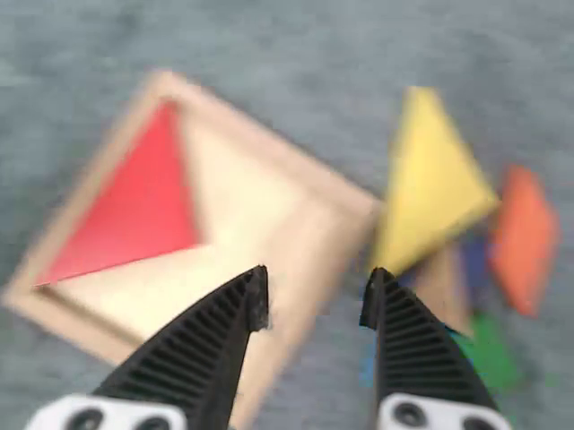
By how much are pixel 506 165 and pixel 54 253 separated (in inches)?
8.54

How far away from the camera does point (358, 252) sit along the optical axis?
0.192 m

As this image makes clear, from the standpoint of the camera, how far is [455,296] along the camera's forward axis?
187 mm

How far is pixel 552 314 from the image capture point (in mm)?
204

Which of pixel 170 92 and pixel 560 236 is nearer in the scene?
pixel 170 92

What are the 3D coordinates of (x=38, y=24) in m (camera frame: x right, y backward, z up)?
(-0.116, -0.193, 0.088)

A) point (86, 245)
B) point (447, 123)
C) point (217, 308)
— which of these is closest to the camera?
point (217, 308)

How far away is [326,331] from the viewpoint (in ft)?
0.641

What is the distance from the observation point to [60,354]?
185 millimetres

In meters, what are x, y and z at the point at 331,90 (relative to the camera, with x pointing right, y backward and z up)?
(0.024, -0.200, 0.059)

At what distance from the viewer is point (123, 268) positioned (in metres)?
0.188

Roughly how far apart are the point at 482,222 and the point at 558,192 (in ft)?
0.143

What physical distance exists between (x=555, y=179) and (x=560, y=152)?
0.014m

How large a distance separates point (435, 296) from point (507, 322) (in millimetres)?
50

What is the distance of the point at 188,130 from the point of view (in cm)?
19.2

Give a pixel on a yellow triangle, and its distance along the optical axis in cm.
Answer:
[431, 187], 19.1 cm

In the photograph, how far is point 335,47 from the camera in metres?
0.201

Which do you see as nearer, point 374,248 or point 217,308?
point 217,308
